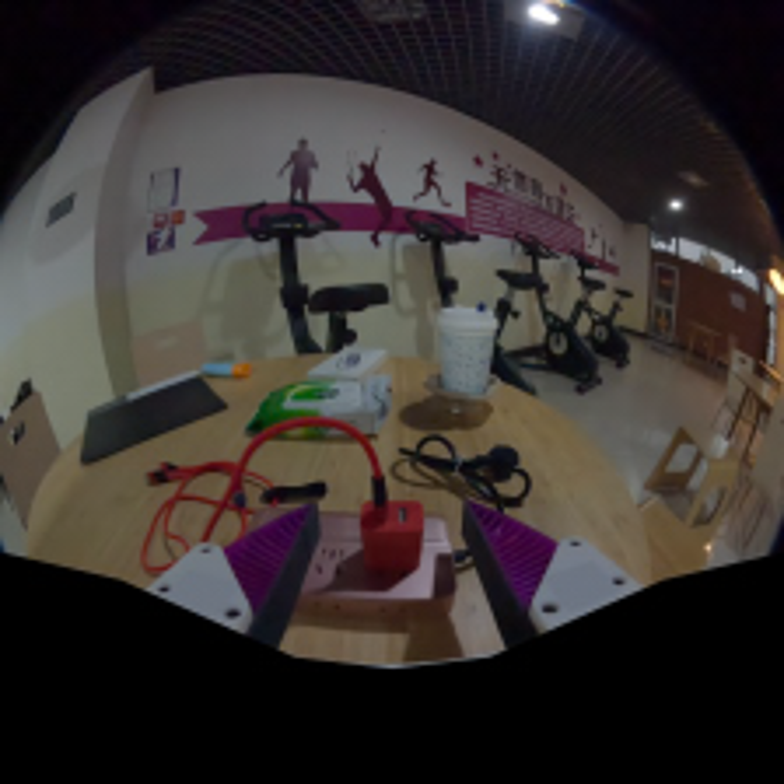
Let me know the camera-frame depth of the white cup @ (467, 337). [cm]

It's 40.0 centimetres away.

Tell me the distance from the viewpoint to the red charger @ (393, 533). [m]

Estimated at 0.162 metres.

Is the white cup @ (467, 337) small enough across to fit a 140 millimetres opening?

yes

